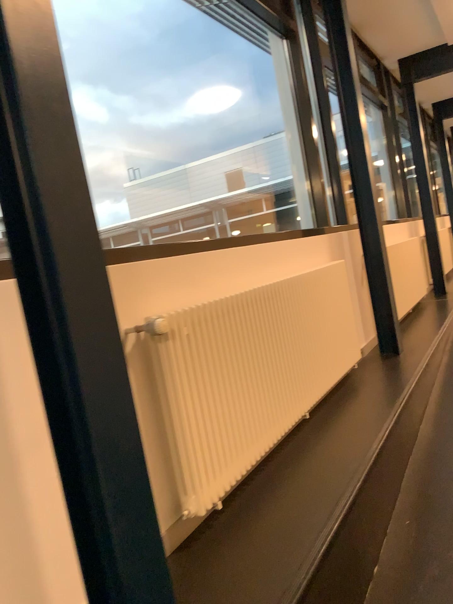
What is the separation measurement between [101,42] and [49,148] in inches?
139

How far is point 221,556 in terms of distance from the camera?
1.69 meters

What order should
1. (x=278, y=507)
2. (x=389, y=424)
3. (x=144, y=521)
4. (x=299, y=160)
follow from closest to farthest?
(x=144, y=521) → (x=278, y=507) → (x=389, y=424) → (x=299, y=160)

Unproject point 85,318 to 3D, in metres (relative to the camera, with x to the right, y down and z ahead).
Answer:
(-0.34, 0.06, 1.21)

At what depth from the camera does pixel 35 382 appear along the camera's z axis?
135cm

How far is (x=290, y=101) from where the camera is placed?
4012 mm

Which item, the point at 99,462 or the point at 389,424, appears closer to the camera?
the point at 99,462

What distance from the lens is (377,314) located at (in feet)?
13.3

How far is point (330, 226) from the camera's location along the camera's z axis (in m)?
3.97

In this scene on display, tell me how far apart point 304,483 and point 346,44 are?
343 cm

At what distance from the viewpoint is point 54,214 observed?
124 centimetres

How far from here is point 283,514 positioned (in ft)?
6.19

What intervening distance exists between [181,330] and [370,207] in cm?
274

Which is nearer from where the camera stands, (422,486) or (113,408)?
(113,408)

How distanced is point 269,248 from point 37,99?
6.11 feet

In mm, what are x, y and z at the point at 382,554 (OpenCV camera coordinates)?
(670, 1107, 2139)

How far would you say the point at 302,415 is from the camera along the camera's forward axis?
9.03 ft

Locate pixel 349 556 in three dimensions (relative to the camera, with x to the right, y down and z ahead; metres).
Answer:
(0.46, 0.97, 1.86)

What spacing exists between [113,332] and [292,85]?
134 inches

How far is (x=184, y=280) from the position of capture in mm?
2107

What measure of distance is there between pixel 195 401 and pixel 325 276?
1710mm

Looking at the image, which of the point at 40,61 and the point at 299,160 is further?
the point at 299,160

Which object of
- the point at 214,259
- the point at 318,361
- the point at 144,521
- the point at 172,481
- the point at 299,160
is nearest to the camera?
the point at 144,521
